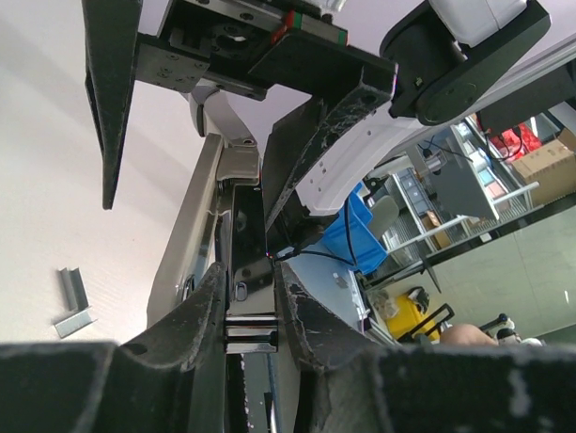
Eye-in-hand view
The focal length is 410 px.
**Estimate the camera's range to the spot at pixel (231, 179). (Unit: meters) Round it. Answer in JSON.**
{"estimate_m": 0.20}

**What's the z-distance of the spot at pixel (122, 276) from the camera? (Unit: meters) Round it. Answer in JSON.**
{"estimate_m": 0.38}

**How far into the scene is the spot at pixel (520, 209), counting from the camera? (Unit: meters) Round it. Answer in JSON.**
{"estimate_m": 3.96}

**Depth to the spot at pixel (200, 15), please. (Unit: meters) Round it. Answer in JSON.**
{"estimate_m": 0.19}

